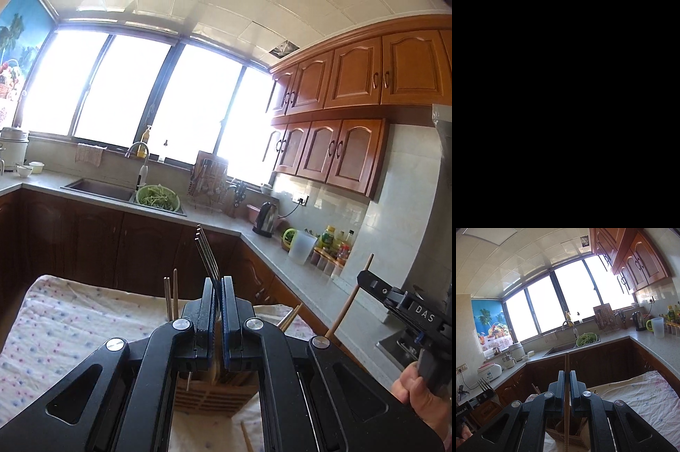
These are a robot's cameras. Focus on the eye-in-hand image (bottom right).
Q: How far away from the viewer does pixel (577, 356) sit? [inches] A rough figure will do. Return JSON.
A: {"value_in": 49}
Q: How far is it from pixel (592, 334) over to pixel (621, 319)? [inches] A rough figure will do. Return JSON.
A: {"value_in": 19}
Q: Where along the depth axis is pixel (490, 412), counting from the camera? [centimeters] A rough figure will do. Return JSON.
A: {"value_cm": 67}
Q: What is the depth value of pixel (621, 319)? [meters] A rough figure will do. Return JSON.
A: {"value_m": 1.37}
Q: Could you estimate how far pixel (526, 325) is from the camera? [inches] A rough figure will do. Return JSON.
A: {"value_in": 86}
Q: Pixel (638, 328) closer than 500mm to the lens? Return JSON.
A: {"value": false}
